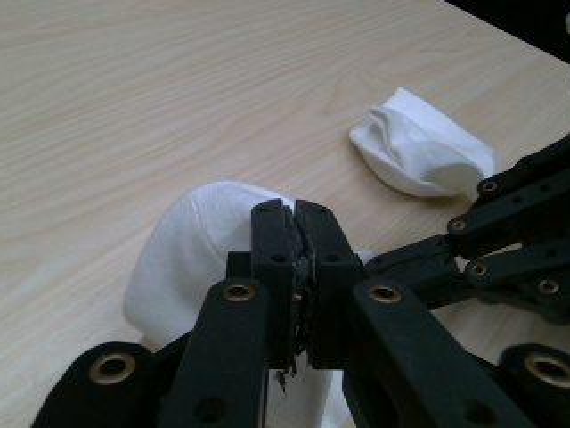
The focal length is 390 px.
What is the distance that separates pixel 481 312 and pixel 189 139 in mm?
187

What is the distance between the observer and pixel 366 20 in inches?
15.49

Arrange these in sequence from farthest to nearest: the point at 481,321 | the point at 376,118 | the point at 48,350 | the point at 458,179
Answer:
the point at 376,118
the point at 458,179
the point at 481,321
the point at 48,350

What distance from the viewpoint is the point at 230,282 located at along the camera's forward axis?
73 millimetres

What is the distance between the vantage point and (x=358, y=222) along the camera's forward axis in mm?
222

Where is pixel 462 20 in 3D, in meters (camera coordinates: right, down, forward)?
(0.196, -0.215, 0.442)

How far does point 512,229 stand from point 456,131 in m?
0.128

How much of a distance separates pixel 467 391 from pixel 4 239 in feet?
0.636

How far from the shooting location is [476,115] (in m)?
0.320

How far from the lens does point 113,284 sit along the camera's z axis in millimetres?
168

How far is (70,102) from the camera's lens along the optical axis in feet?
0.766

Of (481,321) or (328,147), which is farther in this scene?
(328,147)

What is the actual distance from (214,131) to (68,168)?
8.9 cm

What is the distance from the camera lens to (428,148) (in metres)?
0.234

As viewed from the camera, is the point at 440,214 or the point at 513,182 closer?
the point at 513,182

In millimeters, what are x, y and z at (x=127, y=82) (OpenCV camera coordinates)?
(-108, -90, 258)

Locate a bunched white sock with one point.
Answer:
[196,245]

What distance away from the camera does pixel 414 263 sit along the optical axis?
0.169 metres
